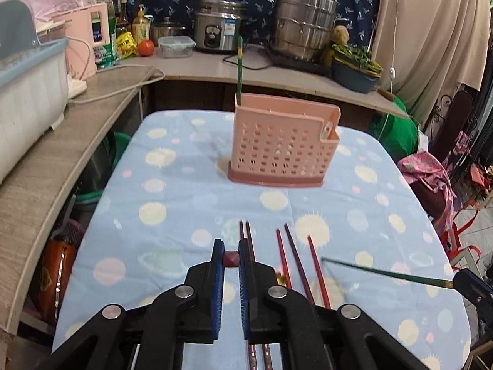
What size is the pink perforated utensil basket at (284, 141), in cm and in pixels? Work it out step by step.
Actual size ≈ 15.9 cm
Opposite edges: (280, 186), (289, 98)
Size in the image = √((289 − 280)² + (186 − 98)²) = 88 px
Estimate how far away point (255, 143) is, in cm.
37.5
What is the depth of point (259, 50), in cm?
110.7
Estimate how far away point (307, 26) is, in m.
0.767
